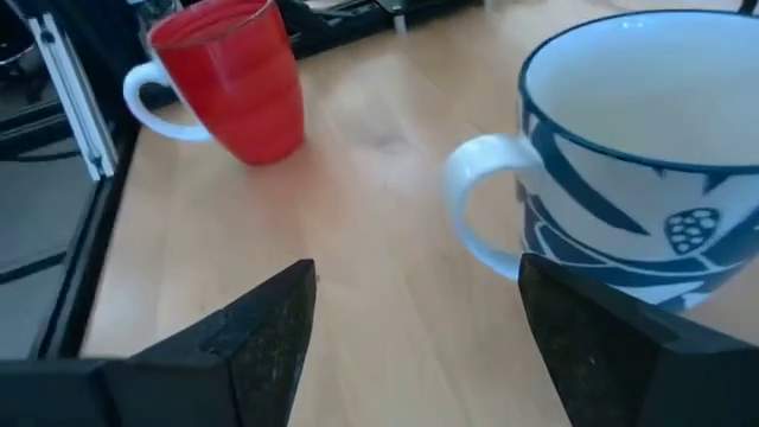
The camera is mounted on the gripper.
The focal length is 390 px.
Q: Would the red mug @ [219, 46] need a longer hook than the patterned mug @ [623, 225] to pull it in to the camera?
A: Yes
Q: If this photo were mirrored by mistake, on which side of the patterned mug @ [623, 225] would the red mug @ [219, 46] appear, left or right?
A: Right
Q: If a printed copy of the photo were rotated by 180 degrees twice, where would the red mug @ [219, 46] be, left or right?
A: Left
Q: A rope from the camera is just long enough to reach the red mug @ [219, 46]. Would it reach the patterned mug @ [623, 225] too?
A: Yes
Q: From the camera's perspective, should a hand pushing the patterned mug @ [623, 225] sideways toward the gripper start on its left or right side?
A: Right
